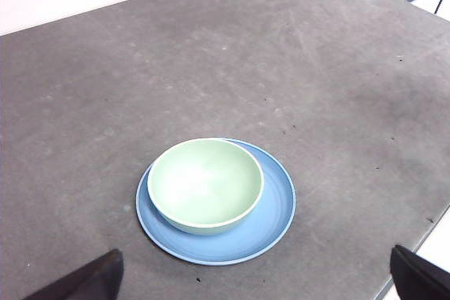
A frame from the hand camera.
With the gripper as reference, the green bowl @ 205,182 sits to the left.
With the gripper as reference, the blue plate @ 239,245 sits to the left.
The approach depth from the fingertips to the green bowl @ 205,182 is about 0.35 m.
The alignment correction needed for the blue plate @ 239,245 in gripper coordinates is 0.02 m left and 0.17 m down.
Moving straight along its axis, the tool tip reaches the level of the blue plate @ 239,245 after 0.27 m.
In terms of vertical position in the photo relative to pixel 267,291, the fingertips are further up.
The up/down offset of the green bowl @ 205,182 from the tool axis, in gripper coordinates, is 0.12 m down.
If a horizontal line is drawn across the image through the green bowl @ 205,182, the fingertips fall below it.
